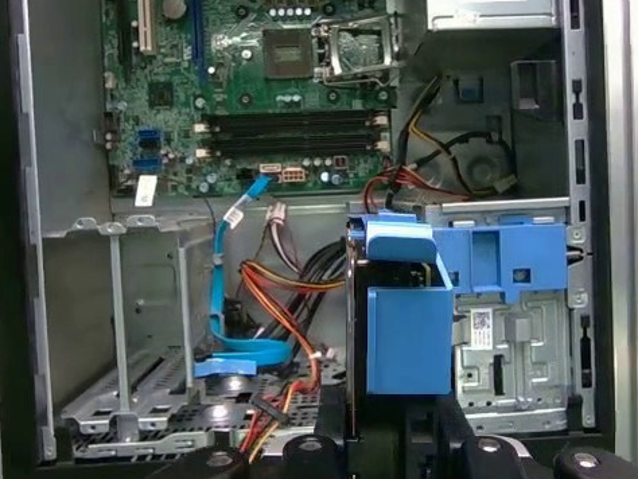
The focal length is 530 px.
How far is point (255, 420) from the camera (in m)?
0.309
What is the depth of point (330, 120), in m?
0.452
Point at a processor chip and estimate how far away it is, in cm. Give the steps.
Pixel: (286, 46)
Edges: (286, 28), (289, 78)
Size in pixels = sqrt((289 - 286)^2 + (78 - 28)^2) = 50 px
Actual size ≈ 4.3 cm
Distance = focal length * actual size / size in pixels = 530 * 4.3 / 50 = 45.6 cm
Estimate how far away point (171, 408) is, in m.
0.328
